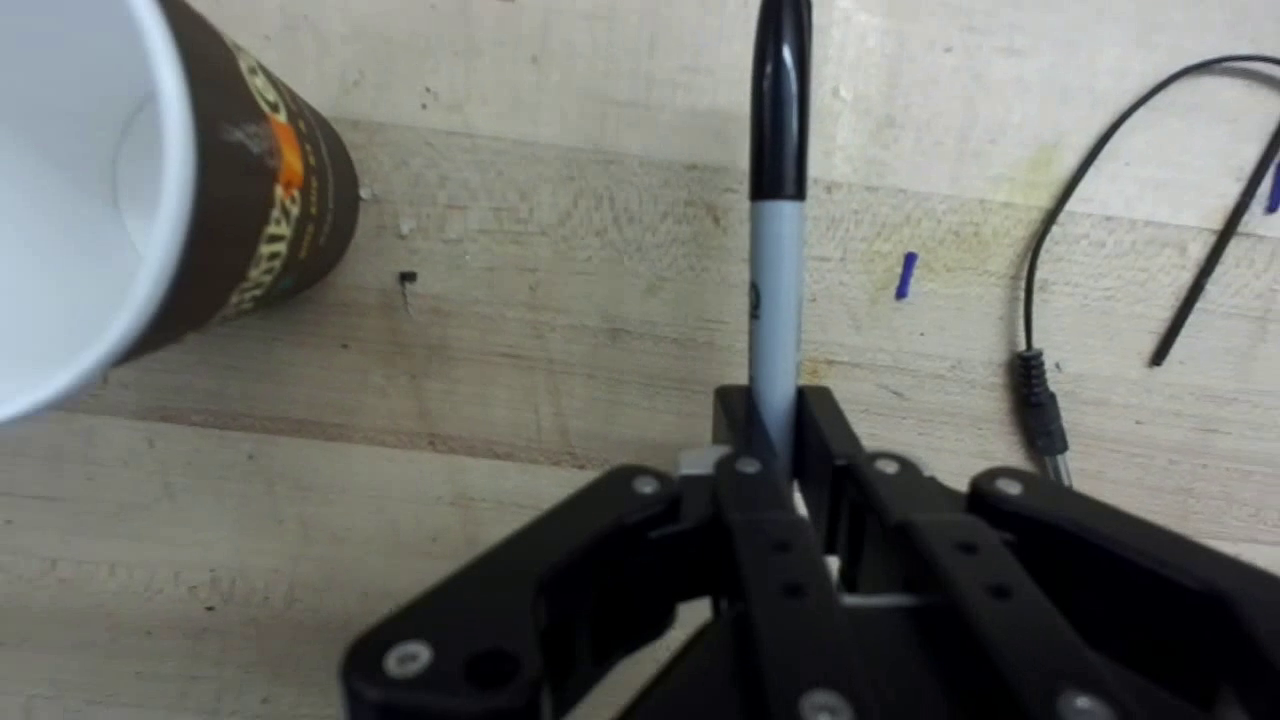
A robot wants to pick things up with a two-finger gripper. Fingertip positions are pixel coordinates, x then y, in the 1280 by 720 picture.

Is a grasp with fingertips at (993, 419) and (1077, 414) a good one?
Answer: Yes

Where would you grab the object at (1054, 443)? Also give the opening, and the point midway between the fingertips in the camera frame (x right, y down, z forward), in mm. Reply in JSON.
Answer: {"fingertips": [[977, 345], [1074, 336]], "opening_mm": 28, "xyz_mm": [112, -6, 215]}

